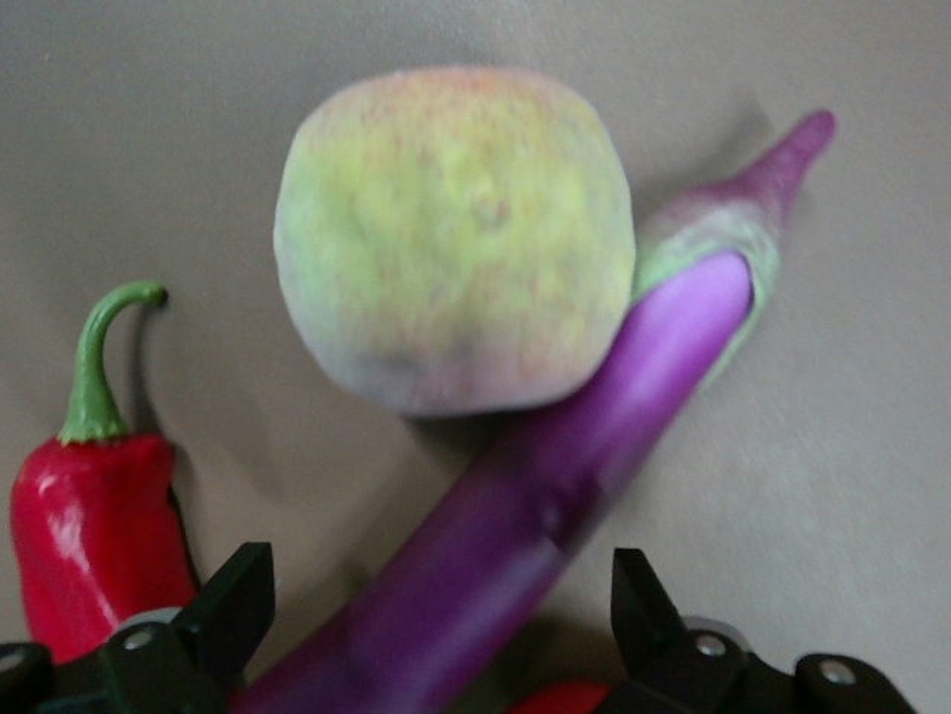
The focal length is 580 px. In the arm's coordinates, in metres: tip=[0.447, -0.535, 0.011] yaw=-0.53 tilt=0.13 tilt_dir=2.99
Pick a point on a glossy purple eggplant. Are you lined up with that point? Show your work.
Glossy purple eggplant: at (565, 476)
Where the gripper would land: (443, 581)
Offset right in the image ≈ 0.034 m
Offset up in the image ≈ 0.039 m
Image right, in the arm's axes = (cos(yaw), sin(yaw)) = (cos(-0.53), sin(-0.53)) = (0.863, -0.506)
Image up, in the arm's axes = (-sin(yaw), cos(yaw)) = (0.506, 0.863)
Move = offset right × image right + offset up × image up = 0.034 × (0.863, -0.506) + 0.039 × (0.506, 0.863) = (0.049, 0.016) m
New position = tip + move = (0.447, -0.535) + (0.049, 0.016) = (0.496, -0.519) m
Length of the move = √(0.049² + 0.016²) = 0.052 m
Lined up (within 0.02 m)? 0.052 ≥ 0.02, so no
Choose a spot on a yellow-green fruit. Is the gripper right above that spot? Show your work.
Yellow-green fruit: at (453, 253)
Where the gripper would land: (443, 581)
Offset right in the image ≈ 0.015 m
Offset up in the image ≈ 0.090 m
Image right, in the arm's axes = (cos(yaw), sin(yaw)) = (cos(-0.53), sin(-0.53)) = (0.863, -0.506)
Image up, in the arm's axes = (-sin(yaw), cos(yaw)) = (0.506, 0.863)
Move = offset right × image right + offset up × image up = 0.015 × (0.863, -0.506) + 0.090 × (0.506, 0.863) = (0.058, 0.070) m
New position = tip + move = (0.447, -0.535) + (0.058, 0.070) = (0.505, -0.465) m
Length of the move = √(0.058² + 0.070²) = 0.091 m
Lined up (within 0.02 m)? 0.091 ≥ 0.02, so no
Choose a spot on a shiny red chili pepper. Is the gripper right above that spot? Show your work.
Shiny red chili pepper: at (89, 521)
Where the gripper would land: (443, 581)
Offset right in the image ≈ -0.099 m
Offset up in the image ≈ 0.021 m
Image right, in the arm's axes = (cos(yaw), sin(yaw)) = (cos(-0.53), sin(-0.53)) = (0.863, -0.506)
Image up, in the arm's axes = (-sin(yaw), cos(yaw)) = (0.506, 0.863)
Move = offset right × image right + offset up × image up = -0.099 × (0.863, -0.506) + 0.021 × (0.506, 0.863) = (-0.075, 0.068) m
New position = tip + move = (0.447, -0.535) + (-0.075, 0.068) = (0.372, -0.467) m
Length of the move = √((-0.075)² + 0.068²) = 0.101 m
Lined up (within 0.02 m)? 0.101 ≥ 0.02, so no
